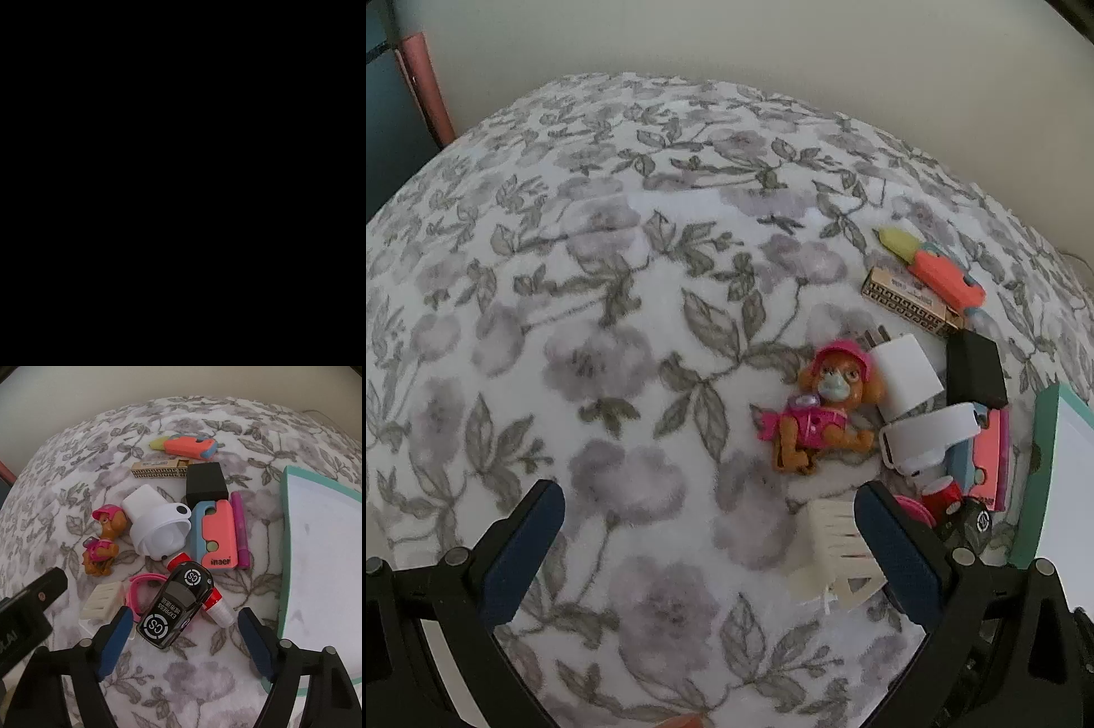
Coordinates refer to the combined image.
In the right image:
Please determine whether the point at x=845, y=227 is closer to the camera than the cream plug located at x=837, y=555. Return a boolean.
False
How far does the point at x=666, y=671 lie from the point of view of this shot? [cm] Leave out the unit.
12.7
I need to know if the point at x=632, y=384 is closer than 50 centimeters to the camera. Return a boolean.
True
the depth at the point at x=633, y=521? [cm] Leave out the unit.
16.3
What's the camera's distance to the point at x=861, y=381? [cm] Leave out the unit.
17.5
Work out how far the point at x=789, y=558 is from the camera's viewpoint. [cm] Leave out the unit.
16.0
